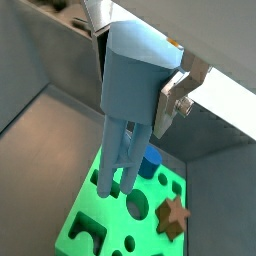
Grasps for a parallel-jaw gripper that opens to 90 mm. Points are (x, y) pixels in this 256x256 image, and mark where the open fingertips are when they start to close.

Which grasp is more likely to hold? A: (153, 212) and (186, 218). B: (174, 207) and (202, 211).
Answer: A

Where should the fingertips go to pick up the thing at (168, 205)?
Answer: [[160, 197], [182, 241]]

